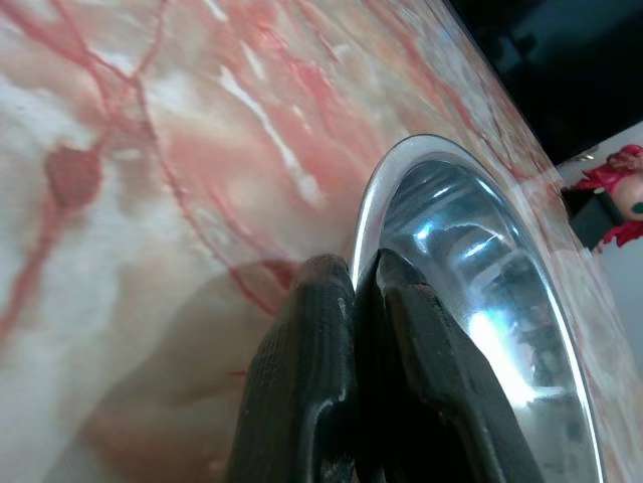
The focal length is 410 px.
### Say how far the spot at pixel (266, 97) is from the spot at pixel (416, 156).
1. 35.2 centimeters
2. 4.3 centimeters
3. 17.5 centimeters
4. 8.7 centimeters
4.

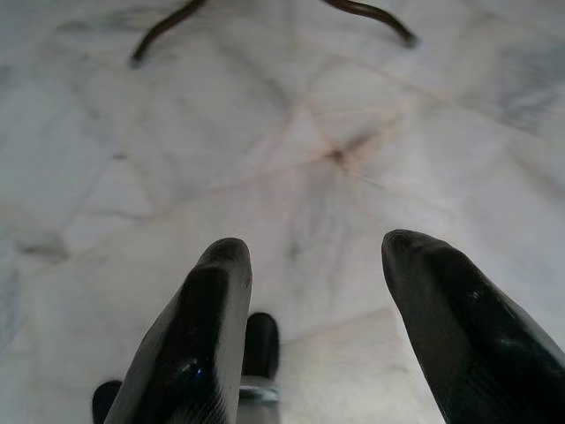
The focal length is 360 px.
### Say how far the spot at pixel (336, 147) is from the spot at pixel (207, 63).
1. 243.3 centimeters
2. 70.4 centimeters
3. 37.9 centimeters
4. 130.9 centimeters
3.

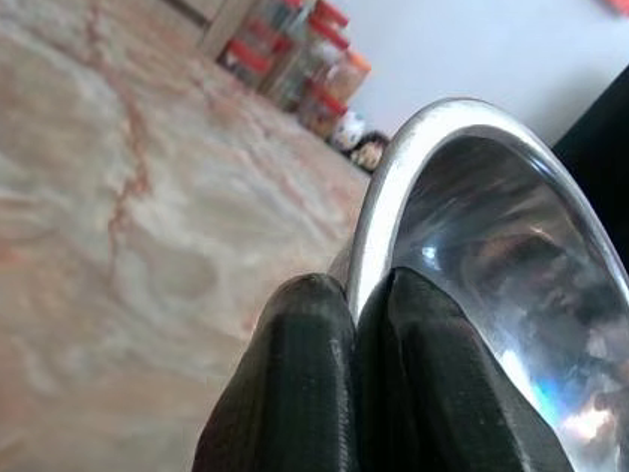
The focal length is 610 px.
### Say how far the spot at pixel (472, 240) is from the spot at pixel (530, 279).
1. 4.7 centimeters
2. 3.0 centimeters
2.

